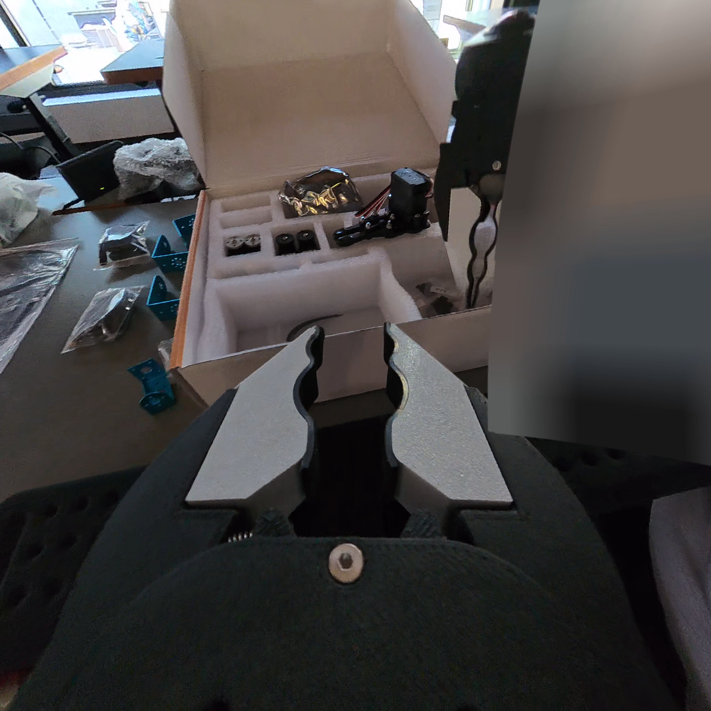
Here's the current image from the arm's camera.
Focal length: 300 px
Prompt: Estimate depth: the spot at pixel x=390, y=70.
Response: 49.2 cm

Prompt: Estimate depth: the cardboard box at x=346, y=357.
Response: 23.5 cm

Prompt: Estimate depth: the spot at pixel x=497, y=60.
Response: 13.9 cm

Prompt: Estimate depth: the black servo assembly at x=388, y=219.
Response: 31.9 cm

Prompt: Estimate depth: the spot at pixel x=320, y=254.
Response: 30.4 cm

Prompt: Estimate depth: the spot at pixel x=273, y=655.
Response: 4.1 cm

